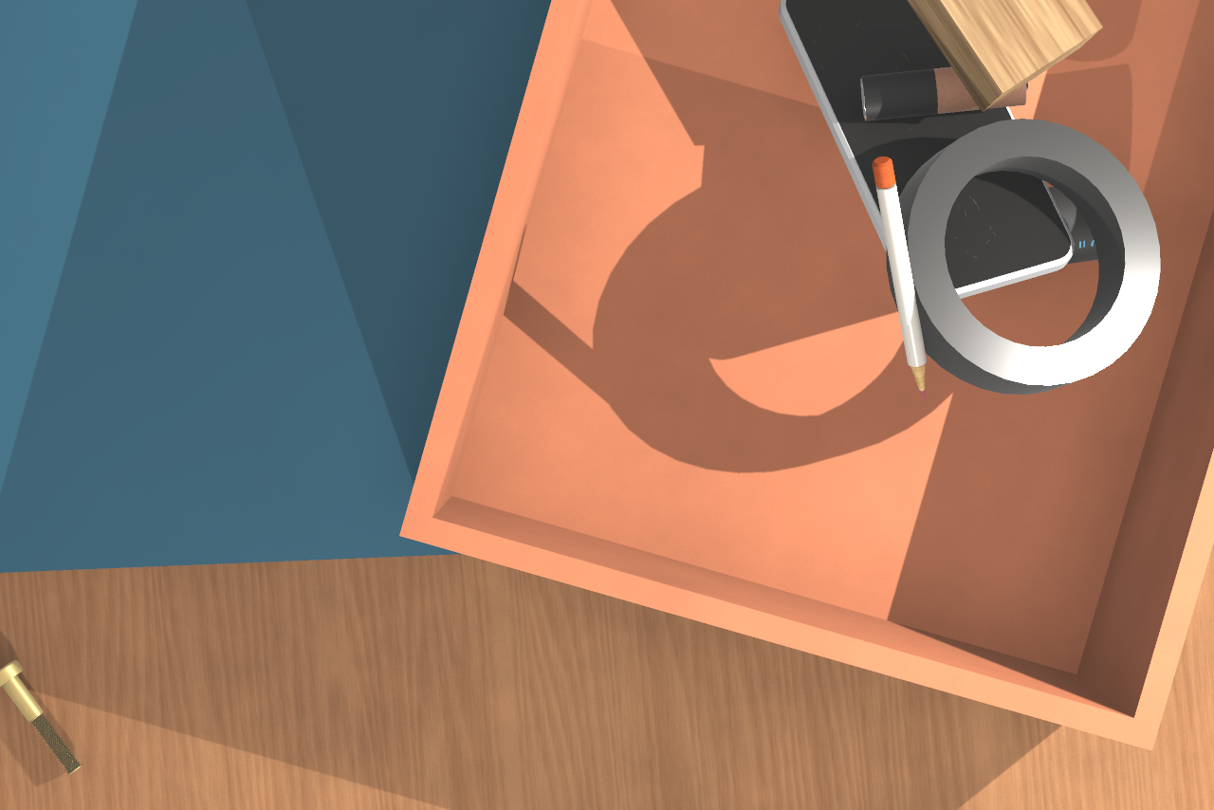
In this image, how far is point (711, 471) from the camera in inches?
41.87

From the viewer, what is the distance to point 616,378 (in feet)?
3.485

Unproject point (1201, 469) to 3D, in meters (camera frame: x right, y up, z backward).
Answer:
(0.229, -0.025, -0.955)

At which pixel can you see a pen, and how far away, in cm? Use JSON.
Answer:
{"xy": [900, 267], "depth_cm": 94.6}

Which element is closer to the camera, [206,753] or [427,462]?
[427,462]

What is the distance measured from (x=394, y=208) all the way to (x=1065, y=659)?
13.69 inches

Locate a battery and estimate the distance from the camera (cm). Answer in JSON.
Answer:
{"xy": [922, 94], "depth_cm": 99.5}

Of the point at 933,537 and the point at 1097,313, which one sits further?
the point at 933,537

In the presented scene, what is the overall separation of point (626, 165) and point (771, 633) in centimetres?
22.6

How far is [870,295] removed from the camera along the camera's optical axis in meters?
1.061

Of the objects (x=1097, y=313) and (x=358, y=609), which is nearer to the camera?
(x=1097, y=313)

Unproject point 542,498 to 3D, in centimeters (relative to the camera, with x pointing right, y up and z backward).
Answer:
(-2.8, -4.0, -106.4)

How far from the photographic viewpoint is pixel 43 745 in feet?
3.516

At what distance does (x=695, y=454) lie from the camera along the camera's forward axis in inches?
41.86

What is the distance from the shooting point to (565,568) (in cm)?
94.8

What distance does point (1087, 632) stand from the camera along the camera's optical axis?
3.496ft

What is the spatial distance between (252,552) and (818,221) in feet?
0.925

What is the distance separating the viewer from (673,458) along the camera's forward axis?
1063 mm

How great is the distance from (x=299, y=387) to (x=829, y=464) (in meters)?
0.230
